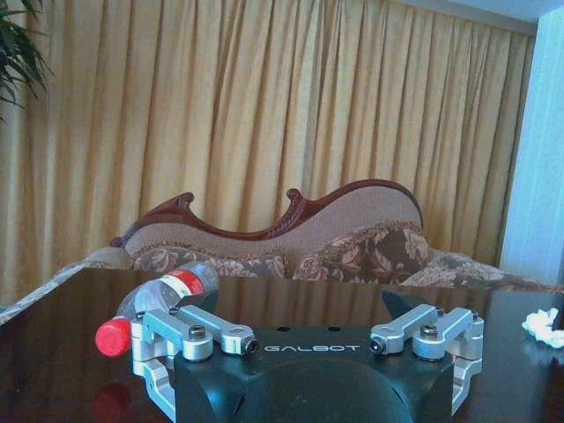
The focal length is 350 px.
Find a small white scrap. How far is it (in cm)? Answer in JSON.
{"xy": [539, 322], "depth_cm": 52.2}
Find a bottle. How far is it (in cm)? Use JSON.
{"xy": [195, 278], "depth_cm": 44.4}
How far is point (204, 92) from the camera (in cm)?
220.8
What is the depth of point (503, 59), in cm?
269.4
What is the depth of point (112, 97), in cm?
211.3
